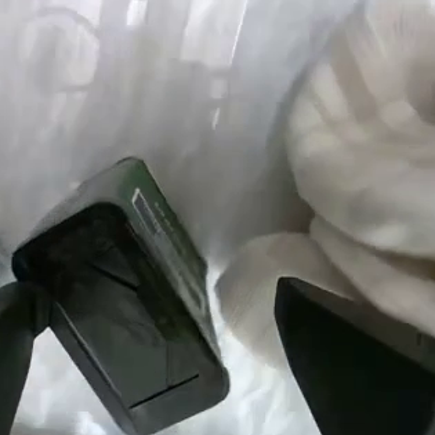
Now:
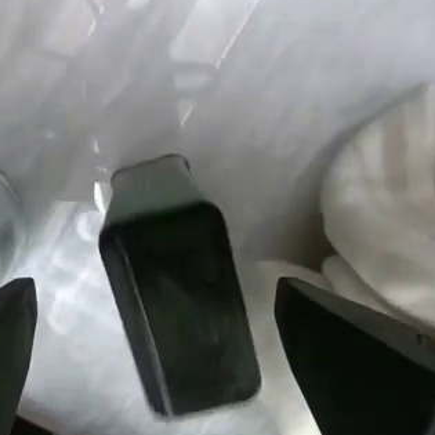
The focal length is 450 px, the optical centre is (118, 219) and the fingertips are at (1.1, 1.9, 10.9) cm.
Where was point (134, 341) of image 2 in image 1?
[79, 361]
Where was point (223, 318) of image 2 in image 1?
[161, 319]
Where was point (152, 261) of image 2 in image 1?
[64, 279]
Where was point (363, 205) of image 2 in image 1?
[329, 150]
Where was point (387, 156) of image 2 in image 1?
[345, 89]
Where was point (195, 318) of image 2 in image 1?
[133, 323]
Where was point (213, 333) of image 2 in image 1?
[158, 336]
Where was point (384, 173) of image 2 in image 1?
[348, 107]
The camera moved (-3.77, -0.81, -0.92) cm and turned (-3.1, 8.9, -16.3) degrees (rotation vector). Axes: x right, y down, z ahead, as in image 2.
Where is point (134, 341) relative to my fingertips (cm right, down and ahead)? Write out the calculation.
In image 1: (79, 361)
Lens distortion: small
Without the rotation = (79, 361) rotated by (3.1, -8.9, 16.3) degrees = (-27, 312)
Disparity in x = -27 - 134 = -161 px
Pixels from centre = -27 - 118 = -145 px
Depth = (focal length * move right - pixels from centre * move ahead) / disparity = (450 * (-3.77) - (-145) * (-0.92)) / (-161) = (-1696.5 - 133.4) / (-161) = -1829.9 / (-161) = 11.4 cm
Right of the camera = (x - centre x) * depth / focal length = (134 - 118) * 11.4 / 450 = 0.4 cm
Down from the camera = (y - centre y) * depth / focal length = (341 - 219) * 11.4 / 450 = 3.1 cm
From the fingertips = (right, down, depth) - fingertips = (0.4, 3.1, 11.4) - (1.1, 1.9, 10.9) = (-0.7, 1.2, 0.5) cm
Between the fingers? maybe
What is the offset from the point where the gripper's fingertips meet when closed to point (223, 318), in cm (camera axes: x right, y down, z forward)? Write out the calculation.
In image 1: (161, 319)
Lens distortion: small
Without the rotation = (161, 319) rotated by (3.1, -8.9, 16.3) degrees = (66, 292)
Disparity in x = 66 - 223 = -157 px
Pixels from centre = 66 - 118 = -52 px
Depth = (focal length * move right - pixels from centre * move ahead) / disparity = (450 * (-3.77) - (-52) * (-0.92)) / (-157) = (-1696.5 - 47.84) / (-157) = -1744.34 / (-157) = 11.1 cm
Right of the camera = (x - centre x) * depth / focal length = (223 - 118) * 11.1 / 450 = 2.6 cm
Down from the camera = (y - centre y) * depth / focal length = (318 - 219) * 11.1 / 450 = 2.4 cm
From the fingertips = (right, down, depth) - fingertips = (2.6, 2.4, 11.1) - (1.1, 1.9, 10.9) = (1.5, 0.5, 0.2) cm
Between the fingers? yes
